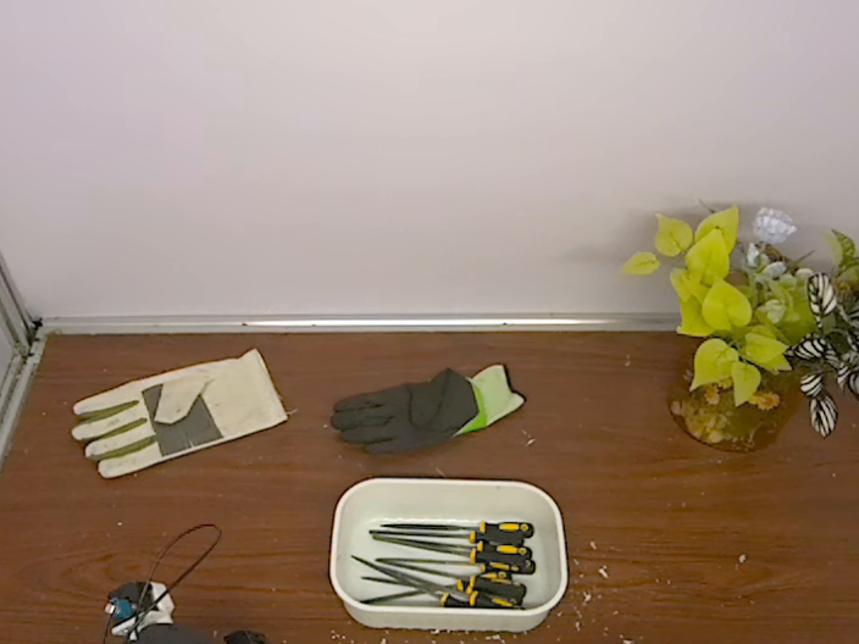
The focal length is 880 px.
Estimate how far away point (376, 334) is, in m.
1.24
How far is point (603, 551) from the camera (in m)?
1.01
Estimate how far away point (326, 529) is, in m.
0.95
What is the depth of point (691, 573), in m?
1.00
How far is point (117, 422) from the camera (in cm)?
112.9
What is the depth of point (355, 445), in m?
1.10
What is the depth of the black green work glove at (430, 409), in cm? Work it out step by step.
Physical span ≈ 24.2 cm
Edges: (341, 431), (519, 387)
Span in pixels = √((519 − 341)² + (431 − 387)²) = 183 px
Distance = focal length × physical span / span in pixels = 880 × 24.2 / 183 = 116.4 cm
